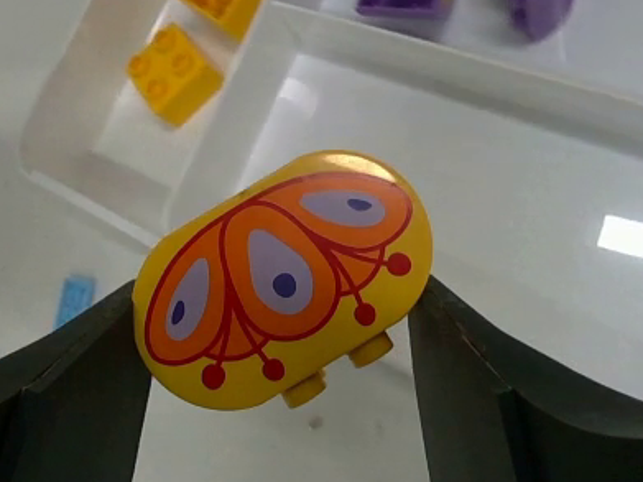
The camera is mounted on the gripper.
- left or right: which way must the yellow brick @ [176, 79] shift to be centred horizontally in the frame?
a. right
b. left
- a
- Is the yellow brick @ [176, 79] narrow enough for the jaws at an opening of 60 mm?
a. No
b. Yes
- b
